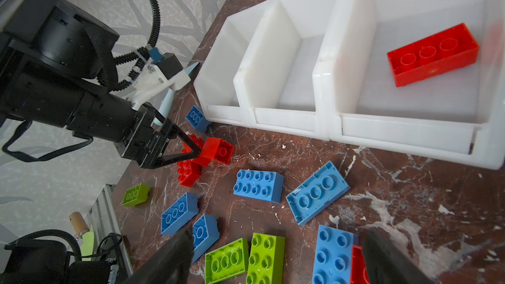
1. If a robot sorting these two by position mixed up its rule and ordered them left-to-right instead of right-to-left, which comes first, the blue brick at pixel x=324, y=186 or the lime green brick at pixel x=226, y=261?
The lime green brick
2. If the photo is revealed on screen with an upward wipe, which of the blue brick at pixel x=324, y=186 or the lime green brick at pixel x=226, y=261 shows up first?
The lime green brick
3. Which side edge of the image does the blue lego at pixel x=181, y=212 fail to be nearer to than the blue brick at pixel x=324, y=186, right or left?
Right
